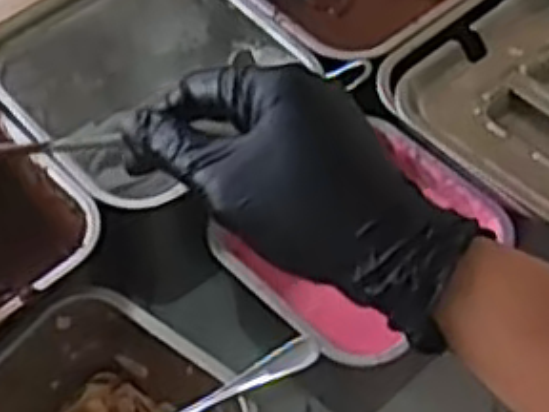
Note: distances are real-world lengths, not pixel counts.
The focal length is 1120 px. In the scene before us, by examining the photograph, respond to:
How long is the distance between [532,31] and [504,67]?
0.028 meters

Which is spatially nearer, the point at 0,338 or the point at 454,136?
the point at 0,338

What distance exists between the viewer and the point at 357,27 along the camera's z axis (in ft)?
2.063

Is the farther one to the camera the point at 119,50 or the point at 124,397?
the point at 119,50

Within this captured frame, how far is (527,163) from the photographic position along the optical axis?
0.542m

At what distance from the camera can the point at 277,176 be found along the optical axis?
1.234 ft

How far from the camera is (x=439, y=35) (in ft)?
1.922

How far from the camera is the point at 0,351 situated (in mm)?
497

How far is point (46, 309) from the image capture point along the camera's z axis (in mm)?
498

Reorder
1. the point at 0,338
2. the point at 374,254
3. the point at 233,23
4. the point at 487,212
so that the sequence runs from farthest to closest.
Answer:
the point at 233,23 > the point at 487,212 > the point at 0,338 > the point at 374,254

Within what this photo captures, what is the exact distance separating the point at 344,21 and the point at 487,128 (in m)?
0.119

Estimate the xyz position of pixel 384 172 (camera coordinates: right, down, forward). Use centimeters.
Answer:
(3.9, -1.2, 39.8)

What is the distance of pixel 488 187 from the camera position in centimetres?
53.7

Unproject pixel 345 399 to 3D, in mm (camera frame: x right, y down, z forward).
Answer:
(37, 100, 575)

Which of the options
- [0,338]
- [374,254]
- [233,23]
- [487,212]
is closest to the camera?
[374,254]

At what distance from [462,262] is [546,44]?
0.827 ft

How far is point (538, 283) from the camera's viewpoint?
0.373 metres

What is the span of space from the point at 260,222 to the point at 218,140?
0.034 m

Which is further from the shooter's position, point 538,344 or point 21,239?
point 21,239

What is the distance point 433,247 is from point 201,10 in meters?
0.310

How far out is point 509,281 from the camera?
37.2 centimetres

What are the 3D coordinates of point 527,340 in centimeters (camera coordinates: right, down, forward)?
(8.4, 4.5, 37.0)

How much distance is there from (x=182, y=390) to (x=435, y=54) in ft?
0.698
